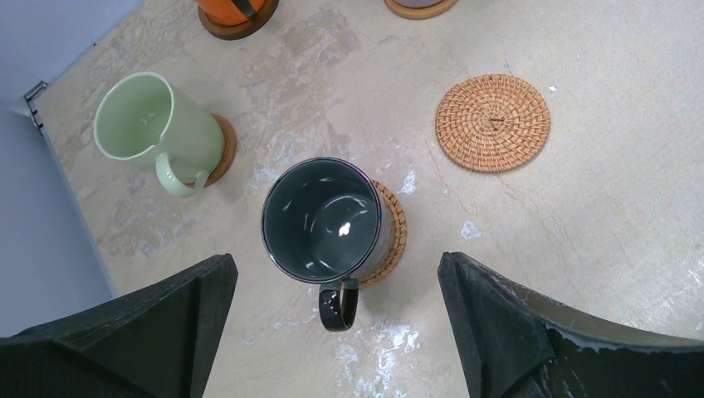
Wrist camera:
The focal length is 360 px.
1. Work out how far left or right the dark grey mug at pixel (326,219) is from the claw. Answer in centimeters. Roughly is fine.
left: 2 centimeters
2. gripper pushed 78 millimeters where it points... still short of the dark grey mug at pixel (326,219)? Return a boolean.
true
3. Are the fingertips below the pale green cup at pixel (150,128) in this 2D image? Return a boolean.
true
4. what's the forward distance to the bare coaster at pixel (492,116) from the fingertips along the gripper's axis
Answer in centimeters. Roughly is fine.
approximately 20 centimeters
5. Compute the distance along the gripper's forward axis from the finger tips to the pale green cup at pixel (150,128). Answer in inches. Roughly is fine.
approximately 9 inches
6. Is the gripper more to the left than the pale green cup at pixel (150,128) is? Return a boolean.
false
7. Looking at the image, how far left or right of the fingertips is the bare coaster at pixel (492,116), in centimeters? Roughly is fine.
right: 13 centimeters
